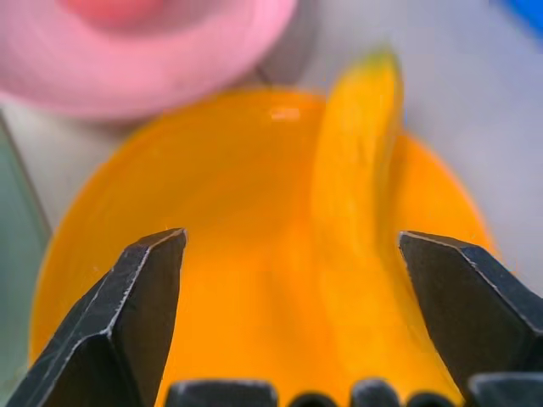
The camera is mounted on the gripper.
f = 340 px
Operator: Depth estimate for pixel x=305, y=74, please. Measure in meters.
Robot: Approximately 0.210 m.
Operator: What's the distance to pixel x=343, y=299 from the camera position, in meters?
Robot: It's 0.139 m away.
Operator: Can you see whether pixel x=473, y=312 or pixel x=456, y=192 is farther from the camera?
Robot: Pixel x=456, y=192 is further.
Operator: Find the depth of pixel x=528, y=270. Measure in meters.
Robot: Roughly 0.194 m.
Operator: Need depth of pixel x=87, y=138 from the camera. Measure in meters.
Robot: 0.176 m or so.
